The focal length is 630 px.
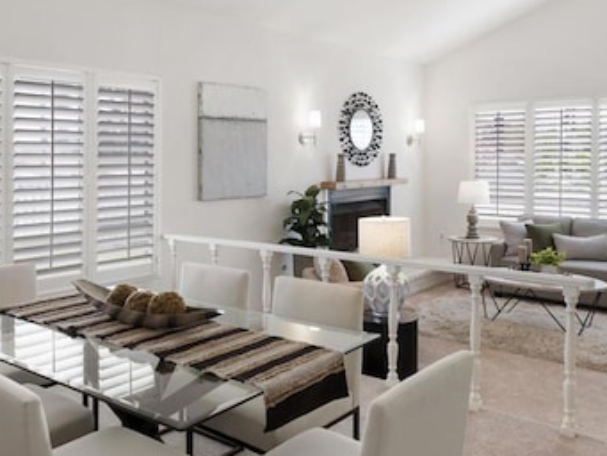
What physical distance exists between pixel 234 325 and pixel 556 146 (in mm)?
5609

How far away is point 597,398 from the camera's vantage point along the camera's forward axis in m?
3.92

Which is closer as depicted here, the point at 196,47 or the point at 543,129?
the point at 196,47

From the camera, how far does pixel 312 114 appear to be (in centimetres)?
597

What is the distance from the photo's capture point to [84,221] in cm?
436

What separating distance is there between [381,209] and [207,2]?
3152 mm

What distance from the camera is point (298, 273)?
5.64 metres

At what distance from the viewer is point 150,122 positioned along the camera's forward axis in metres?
4.68

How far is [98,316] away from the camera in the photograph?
265 centimetres

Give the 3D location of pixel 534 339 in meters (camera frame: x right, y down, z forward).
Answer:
(1.83, 0.87, 5.08)

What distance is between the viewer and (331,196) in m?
6.34

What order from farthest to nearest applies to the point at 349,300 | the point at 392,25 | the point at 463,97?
the point at 463,97
the point at 392,25
the point at 349,300

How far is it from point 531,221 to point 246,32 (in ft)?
12.0

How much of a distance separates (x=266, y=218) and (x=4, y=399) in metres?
4.20

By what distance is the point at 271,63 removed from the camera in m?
5.69

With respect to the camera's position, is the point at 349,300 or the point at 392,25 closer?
the point at 349,300

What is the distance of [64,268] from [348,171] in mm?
3277

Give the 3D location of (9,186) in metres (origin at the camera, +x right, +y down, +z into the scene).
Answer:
(-1.83, -0.27, 3.93)

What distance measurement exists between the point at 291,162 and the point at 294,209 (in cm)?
48

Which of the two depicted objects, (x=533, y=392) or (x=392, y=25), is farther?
(x=392, y=25)

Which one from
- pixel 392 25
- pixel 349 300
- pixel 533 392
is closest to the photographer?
pixel 349 300

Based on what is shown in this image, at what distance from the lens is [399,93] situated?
7.45 meters

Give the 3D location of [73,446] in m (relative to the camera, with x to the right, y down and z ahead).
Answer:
(-0.73, 0.69, 2.08)
